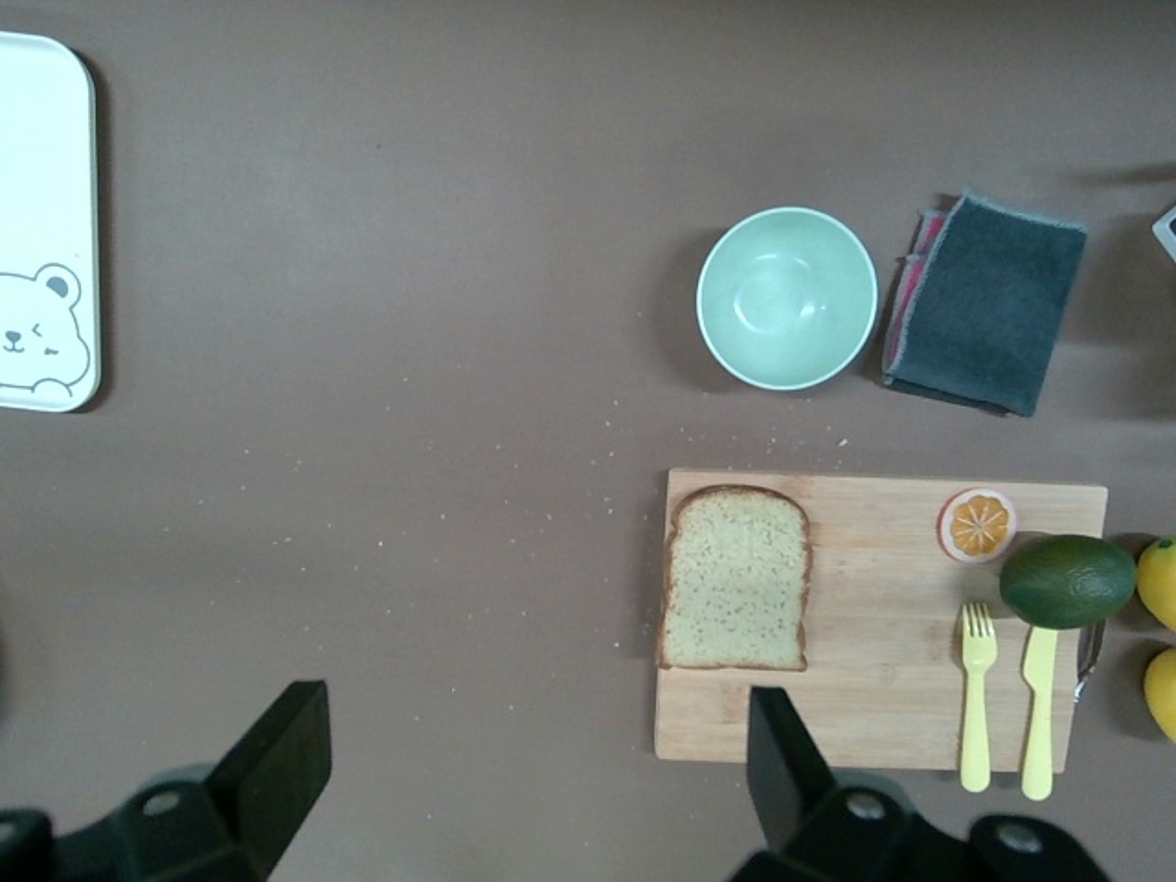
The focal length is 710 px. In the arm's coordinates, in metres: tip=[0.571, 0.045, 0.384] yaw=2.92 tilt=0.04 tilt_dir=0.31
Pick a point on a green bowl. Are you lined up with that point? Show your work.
Green bowl: pixel (785, 283)
Going straight down, the gripper lands at: (591, 453)
Gap right in the image ≈ 0.140 m
Gap up in the image ≈ 0.125 m
Image right, in the arm's axes = (cos(yaw), sin(yaw)) = (cos(2.92), sin(2.92)) = (-0.976, 0.220)
Image up, in the arm's axes = (-sin(yaw), cos(yaw)) = (-0.220, -0.976)
Move = gap right × image right + gap up × image up = 0.140 × (-0.976, 0.220) + 0.125 × (-0.220, -0.976) = (-0.164, -0.091) m
New position = tip + move = (0.571, 0.045) + (-0.164, -0.091) = (0.407, -0.046) m
Length of the move = √((-0.164)² + (-0.091)²) = 0.188 m
Lined up (within 0.02 m)? 0.188 ≥ 0.02, so no
